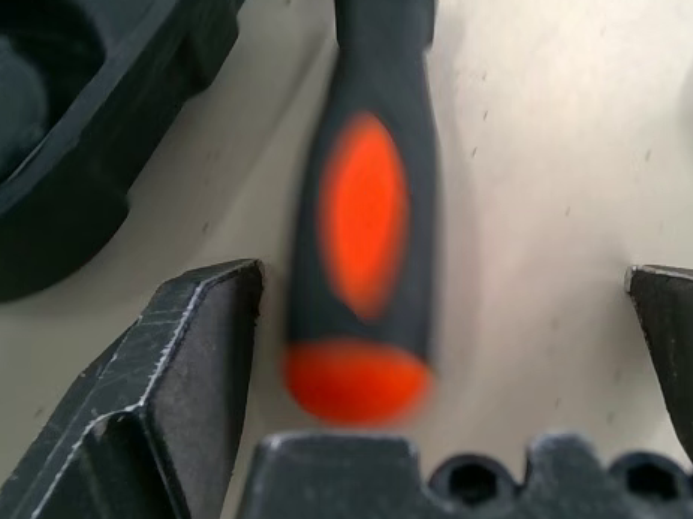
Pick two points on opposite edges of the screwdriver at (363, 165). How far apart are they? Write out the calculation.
Physical span ≈ 2.2 cm
Opposite edges: (307, 163), (436, 168)
Apparent span = √((436 − 307)² + (168 − 163)²) = 129 px
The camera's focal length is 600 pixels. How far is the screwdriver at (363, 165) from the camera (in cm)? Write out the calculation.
Distance = focal length × physical span ÷ apparent span = 600 × 2.2 ÷ 129 = 10.2 cm
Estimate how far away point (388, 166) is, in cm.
10.1
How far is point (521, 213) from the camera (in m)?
0.115
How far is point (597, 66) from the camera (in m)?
0.129
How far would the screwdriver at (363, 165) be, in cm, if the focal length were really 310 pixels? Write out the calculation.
Distance = focal length × physical span ÷ apparent span = 310 × 2.2 ÷ 129 = 5.3 cm
